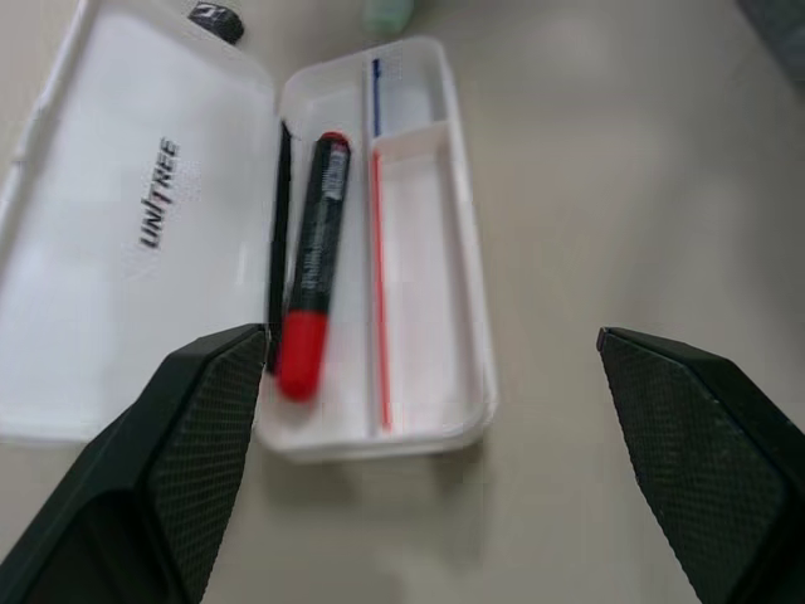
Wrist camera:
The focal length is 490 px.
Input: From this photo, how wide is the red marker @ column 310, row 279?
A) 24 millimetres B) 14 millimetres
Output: B) 14 millimetres
